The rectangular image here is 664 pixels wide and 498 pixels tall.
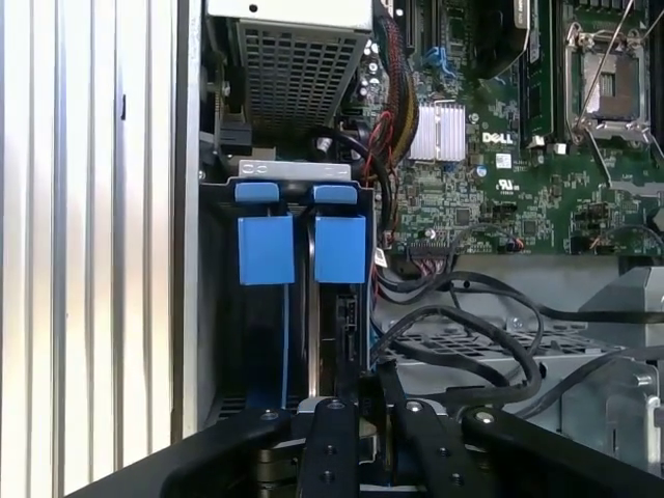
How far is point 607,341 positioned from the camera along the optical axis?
0.895ft

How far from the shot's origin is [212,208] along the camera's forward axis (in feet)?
0.552

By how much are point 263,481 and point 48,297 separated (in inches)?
9.70

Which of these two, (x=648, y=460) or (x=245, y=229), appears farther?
(x=648, y=460)

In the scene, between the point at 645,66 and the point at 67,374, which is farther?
the point at 645,66

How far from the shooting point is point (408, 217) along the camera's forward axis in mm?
313

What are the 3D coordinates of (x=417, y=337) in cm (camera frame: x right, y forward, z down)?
(6.3, 29.9, 6.1)

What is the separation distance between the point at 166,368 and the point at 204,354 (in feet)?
0.412

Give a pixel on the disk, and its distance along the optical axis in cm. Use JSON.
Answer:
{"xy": [341, 250], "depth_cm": 16.3}

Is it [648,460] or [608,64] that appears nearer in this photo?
[648,460]

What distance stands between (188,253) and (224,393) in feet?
0.388

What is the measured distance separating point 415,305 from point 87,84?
0.292m

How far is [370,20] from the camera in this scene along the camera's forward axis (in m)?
0.159

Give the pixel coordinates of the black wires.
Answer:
(474, 323)

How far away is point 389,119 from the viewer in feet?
0.802

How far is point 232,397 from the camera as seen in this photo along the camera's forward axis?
0.226 metres

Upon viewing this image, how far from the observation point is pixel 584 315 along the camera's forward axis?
289 mm

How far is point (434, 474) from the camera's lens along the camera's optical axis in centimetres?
8.5

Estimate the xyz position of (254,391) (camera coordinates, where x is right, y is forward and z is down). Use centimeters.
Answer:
(-4.4, 23.3, 7.8)
